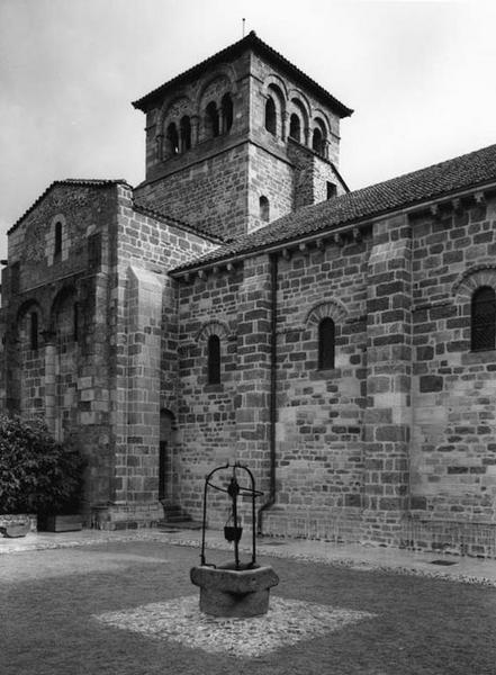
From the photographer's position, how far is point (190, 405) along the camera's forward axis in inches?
830

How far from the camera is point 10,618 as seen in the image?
352 inches

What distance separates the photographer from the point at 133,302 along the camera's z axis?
802 inches

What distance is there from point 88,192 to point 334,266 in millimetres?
8371

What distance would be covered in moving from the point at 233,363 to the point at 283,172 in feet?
34.3

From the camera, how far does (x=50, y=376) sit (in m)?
22.4

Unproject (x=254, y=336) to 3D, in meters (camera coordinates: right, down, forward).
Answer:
(0.17, -0.01, 18.81)

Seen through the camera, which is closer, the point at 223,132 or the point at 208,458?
the point at 208,458

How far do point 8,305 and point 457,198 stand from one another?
15632 mm

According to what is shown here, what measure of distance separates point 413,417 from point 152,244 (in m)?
9.69

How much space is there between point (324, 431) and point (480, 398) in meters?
4.06

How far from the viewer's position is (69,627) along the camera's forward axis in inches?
333

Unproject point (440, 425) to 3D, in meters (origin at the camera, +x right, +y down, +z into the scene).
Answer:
(4.01, 1.84, 15.26)

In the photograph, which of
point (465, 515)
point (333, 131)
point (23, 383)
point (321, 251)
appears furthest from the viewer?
point (333, 131)

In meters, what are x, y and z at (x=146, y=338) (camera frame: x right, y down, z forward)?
(-2.84, 0.02, 20.48)

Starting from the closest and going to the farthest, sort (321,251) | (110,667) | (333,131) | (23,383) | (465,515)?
(110,667) < (465,515) < (321,251) < (23,383) < (333,131)

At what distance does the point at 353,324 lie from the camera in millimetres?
17188

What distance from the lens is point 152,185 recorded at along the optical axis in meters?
29.7

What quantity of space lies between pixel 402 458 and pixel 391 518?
126 cm

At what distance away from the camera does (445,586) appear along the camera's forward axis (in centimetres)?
1129

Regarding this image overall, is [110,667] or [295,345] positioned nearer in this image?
[110,667]

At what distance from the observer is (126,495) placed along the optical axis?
64.1 ft
